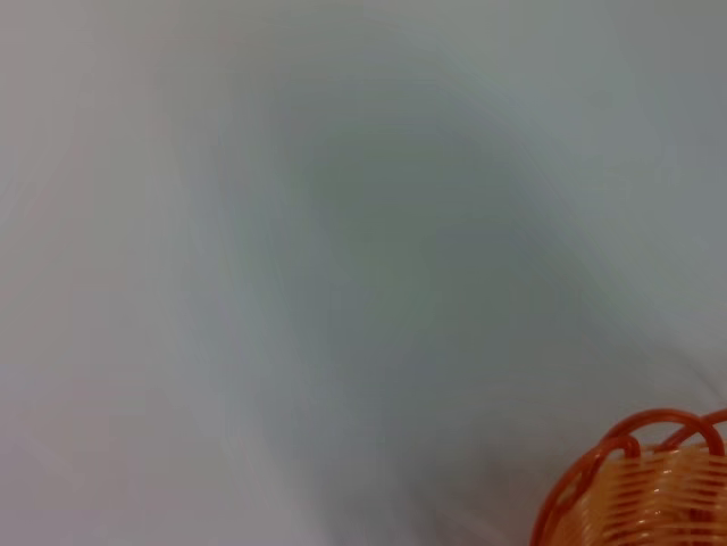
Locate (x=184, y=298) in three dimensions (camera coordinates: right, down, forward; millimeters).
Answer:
(-54, 7, 218)

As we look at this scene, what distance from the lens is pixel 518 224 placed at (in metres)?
0.257

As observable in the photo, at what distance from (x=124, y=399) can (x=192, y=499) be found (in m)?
0.035

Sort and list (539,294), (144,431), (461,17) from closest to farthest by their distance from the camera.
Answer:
1. (144,431)
2. (539,294)
3. (461,17)

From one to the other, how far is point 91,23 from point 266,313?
0.430 feet

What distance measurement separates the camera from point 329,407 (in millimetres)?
213

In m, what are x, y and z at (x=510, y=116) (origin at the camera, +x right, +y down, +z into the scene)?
(0.062, -0.064, 0.279)

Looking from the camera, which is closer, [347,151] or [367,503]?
[367,503]

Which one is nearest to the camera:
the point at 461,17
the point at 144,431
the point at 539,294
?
the point at 144,431

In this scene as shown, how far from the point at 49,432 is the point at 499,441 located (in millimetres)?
133

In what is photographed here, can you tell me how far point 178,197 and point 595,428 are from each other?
15.8 cm

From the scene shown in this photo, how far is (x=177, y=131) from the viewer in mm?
245

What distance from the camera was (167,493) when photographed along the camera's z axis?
0.193 m

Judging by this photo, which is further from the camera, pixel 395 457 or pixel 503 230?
pixel 503 230

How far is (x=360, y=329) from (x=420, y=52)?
0.126m

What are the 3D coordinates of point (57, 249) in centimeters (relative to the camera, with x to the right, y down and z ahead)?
(-9.3, -0.8, 21.8)

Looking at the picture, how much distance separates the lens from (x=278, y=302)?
0.736 feet

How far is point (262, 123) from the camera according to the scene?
0.832 feet

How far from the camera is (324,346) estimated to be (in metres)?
0.221

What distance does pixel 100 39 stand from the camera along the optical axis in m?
0.256

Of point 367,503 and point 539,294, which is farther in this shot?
point 539,294

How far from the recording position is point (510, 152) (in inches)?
10.65

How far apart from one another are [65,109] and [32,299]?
71 millimetres
